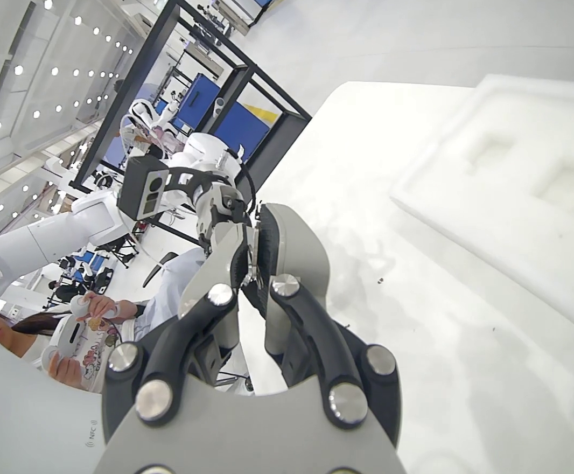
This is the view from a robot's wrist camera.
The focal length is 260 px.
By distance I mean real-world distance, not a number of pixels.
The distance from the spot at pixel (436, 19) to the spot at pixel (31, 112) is 641.5 centimetres.
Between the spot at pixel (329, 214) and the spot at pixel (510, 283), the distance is 29.4 centimetres.
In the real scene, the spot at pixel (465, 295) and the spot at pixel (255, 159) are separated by 126.1 centimetres, point to point.
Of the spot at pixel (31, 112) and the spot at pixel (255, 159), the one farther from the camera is the spot at pixel (31, 112).
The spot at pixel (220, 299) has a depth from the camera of 8.2 centimetres.
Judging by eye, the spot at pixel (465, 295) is 30.2 centimetres from the camera.
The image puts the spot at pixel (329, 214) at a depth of 50.9 centimetres.
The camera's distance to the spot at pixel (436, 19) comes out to 139.6 centimetres.
